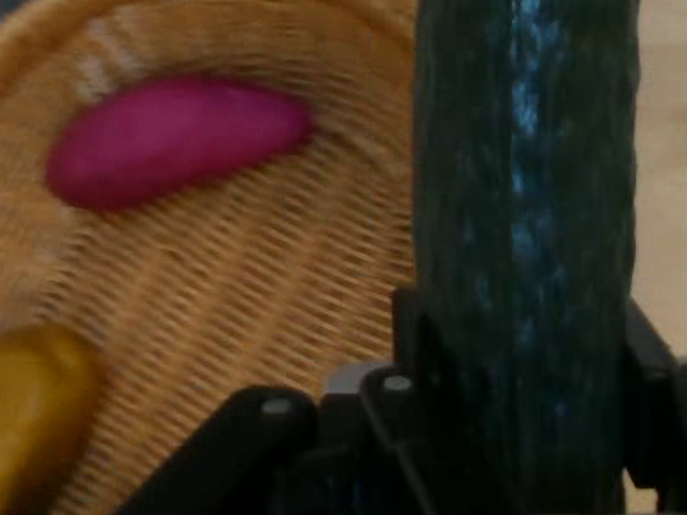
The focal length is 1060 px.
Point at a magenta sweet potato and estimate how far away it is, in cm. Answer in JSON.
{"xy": [175, 141], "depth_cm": 41.4}
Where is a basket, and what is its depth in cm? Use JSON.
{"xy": [189, 323], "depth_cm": 43.3}
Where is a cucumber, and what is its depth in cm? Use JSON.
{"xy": [527, 92], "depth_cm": 14.3}
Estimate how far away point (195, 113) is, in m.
0.413
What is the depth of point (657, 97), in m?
0.394
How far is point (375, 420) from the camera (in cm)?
12.8
